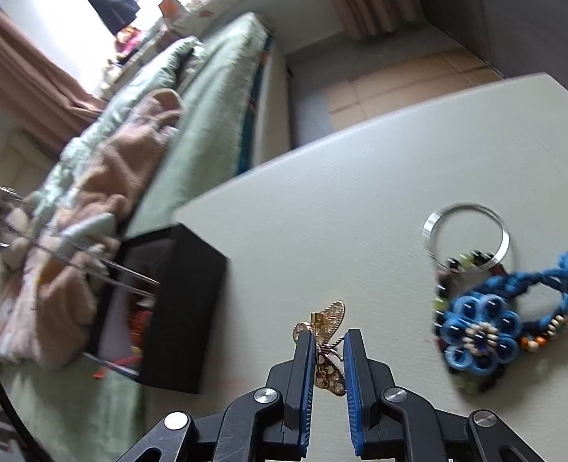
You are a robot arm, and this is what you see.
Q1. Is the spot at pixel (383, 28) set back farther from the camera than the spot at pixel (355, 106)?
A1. yes

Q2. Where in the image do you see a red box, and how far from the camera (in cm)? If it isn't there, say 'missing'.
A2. missing

